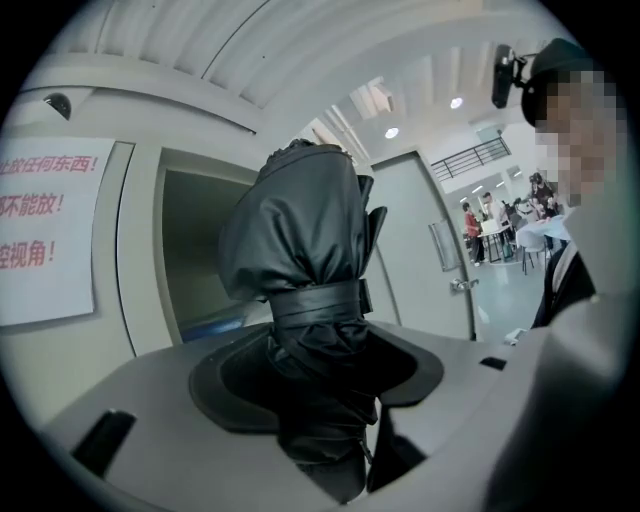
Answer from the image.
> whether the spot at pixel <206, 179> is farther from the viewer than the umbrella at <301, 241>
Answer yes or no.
yes
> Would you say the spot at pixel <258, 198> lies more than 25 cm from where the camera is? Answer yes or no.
no
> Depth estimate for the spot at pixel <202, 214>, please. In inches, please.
8.7 in
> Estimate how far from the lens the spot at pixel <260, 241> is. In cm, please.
10.2 cm
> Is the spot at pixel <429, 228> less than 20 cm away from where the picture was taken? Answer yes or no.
no
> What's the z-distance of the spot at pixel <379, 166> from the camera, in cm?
26.2 cm
